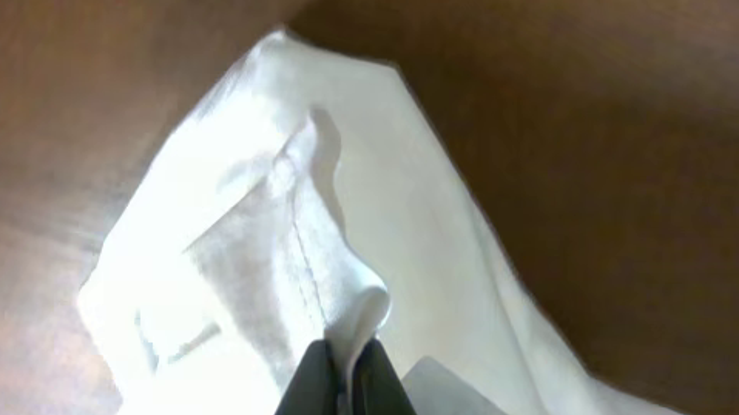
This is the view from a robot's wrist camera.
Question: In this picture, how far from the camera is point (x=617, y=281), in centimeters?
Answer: 18.8 centimeters

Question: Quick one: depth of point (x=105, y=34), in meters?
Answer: 0.183 meters

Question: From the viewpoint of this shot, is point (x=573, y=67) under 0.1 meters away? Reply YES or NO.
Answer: NO

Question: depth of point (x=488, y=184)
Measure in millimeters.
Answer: 182 millimeters

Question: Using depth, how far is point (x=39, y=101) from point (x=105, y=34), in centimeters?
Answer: 4.5 centimeters

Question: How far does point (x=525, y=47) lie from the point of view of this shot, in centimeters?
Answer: 16.2 centimeters

